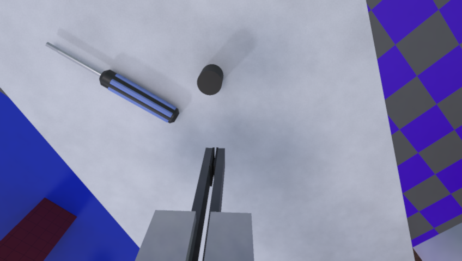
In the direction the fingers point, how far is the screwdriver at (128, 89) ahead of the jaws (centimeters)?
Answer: About 9.0 cm.
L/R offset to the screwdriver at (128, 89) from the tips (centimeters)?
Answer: 8.1 cm left.
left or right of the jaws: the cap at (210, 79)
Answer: Left.
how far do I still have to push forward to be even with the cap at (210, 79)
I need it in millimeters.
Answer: About 81 mm.
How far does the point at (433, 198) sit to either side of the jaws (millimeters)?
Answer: 227 mm right.
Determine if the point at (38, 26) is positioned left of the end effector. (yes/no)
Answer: Yes.
